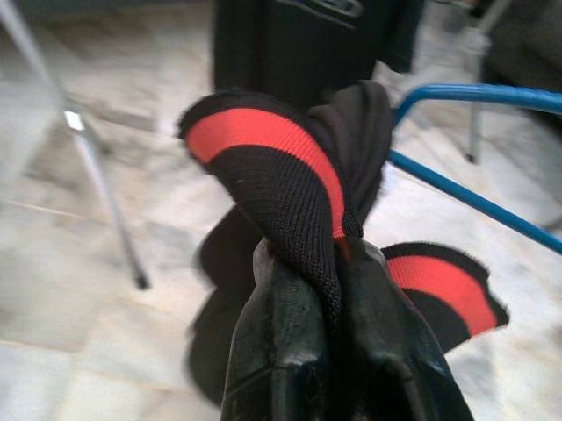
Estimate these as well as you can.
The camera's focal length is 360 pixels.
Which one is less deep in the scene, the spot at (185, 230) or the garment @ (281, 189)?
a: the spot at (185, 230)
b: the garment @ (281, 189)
b
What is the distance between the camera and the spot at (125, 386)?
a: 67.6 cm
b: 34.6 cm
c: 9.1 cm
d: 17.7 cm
a
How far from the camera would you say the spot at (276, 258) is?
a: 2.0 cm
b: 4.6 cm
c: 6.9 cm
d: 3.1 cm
c
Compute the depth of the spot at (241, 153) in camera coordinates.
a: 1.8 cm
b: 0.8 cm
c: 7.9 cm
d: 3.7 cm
c
